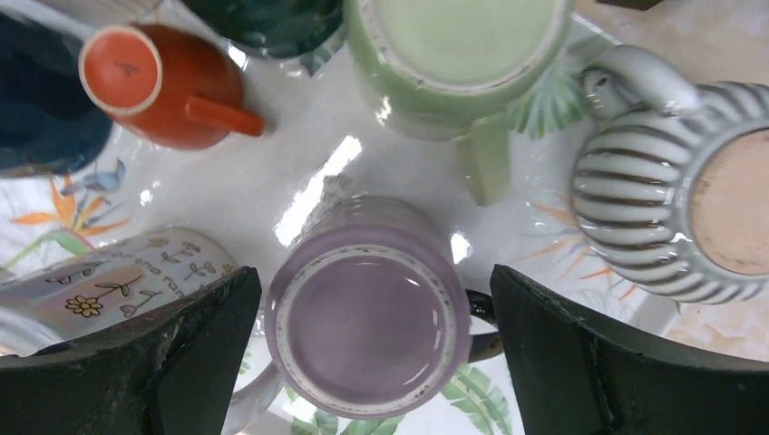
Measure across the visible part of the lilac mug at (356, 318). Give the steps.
Physical size ≈ 8.1 cm
Edge pixels: (278, 370), (451, 257)
Apparent size = √((451 − 278)² + (370 − 257)²) = 207 px
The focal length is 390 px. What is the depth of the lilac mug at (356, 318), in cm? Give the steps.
Depth = focal length × physical size / apparent size = 390 × 8.1 / 207 = 15.3 cm
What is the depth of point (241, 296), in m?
0.129
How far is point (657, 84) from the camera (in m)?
0.164
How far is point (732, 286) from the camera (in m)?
0.163
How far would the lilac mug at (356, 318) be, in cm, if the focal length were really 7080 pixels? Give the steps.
Depth = focal length × physical size / apparent size = 7080 × 8.1 / 207 = 277.0 cm
